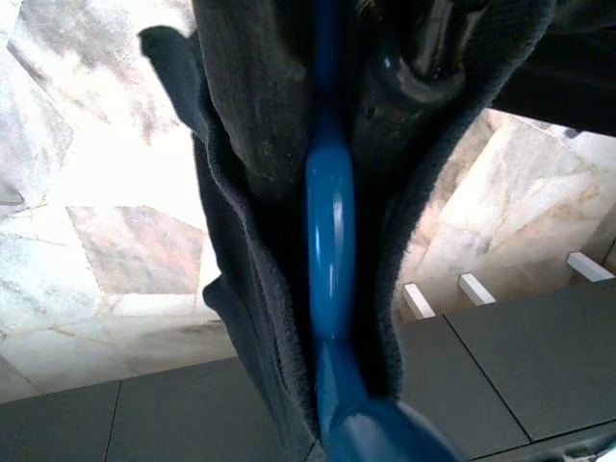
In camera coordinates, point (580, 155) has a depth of 1064 millimetres.
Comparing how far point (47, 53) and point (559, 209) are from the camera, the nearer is point (47, 53).
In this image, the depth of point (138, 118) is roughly 761 millimetres.
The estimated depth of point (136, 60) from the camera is 702 millimetres.
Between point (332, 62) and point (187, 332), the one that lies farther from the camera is point (187, 332).
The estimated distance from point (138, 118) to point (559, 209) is 1195 millimetres.
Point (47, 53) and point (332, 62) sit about 815 millimetres from each other.
